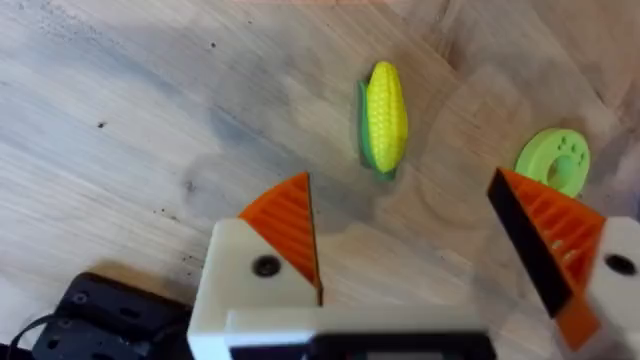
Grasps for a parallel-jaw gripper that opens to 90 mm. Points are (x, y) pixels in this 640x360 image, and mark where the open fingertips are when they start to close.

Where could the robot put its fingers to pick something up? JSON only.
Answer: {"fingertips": [[338, 111], [413, 119]]}

